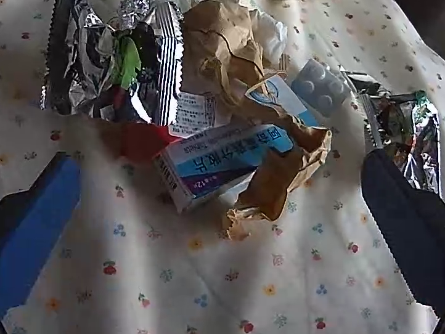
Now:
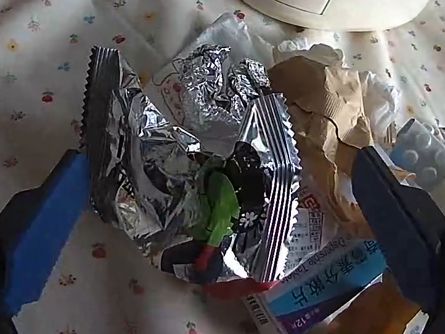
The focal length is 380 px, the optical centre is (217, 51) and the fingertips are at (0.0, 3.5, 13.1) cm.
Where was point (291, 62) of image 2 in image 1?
[200, 5]
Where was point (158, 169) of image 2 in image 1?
[95, 49]
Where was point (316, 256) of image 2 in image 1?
[212, 134]
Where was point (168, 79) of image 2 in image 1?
[113, 20]
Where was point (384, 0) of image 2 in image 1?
out of view
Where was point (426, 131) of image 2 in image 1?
[321, 66]
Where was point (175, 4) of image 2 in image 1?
out of view
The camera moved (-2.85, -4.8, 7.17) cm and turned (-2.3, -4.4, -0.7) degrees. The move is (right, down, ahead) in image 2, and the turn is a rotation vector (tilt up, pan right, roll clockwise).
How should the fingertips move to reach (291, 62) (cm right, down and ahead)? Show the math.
Same point in image 1: (200, 5)
Lens distortion: small
With the camera's turn undone = (200, 5) rotated by (2.3, 4.4, 0.7) degrees = (230, -11)
Disparity in y = -11 − 62 = -73 px
Pixels from centre = -11 − 51 = -62 px
Depth = (focal length × move down − pixels from centre × move ahead) / disparity = (380 × (-4.8) − (-62) × 7.17) / (-73) = (-1824 − (-444.54)) / (-73) = -1379.46 / (-73) = 18.9 cm
Right of the camera = (x − centre x) × depth / focal length = (291 − 217) × 18.9 / 380 = 3.7 cm
Down from the camera = (y − centre y) × depth / focal length = (62 − 51) × 18.9 / 380 = 0.5 cm
Offset = (right, down, depth) − fingertips = (3.7, 0.5, 18.9) − (0.0, 3.5, 13.1) = (3.7, -3.0, 5.8) cm
Would the fingertips close on that exact spot? no
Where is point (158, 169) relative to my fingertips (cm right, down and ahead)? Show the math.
Same point in image 1: (95, 49)
Lens distortion: small
With the camera's turn undone = (95, 49) rotated by (2.3, 4.4, 0.7) degrees = (126, 33)
Disparity in y = 33 − 169 = -136 px
Pixels from centre = 33 − 51 = -18 px
Depth = (focal length × move down − pixels from centre × move ahead) / disparity = (380 × (-4.8) − (-18) × 7.17) / (-136) = (-1824 − (-129.06)) / (-136) = -1694.94 / (-136) = 12.5 cm
Right of the camera ≈ -2.0 cm
Down from the camera ≈ 4.0 cm
Offset = (right, down, depth) − fingertips = (-2.0, 4.0, 12.5) − (0.0, 3.5, 13.1) = (-2.0, 0.5, -0.6) cm
Would the fingertips close on that exact spot? yes
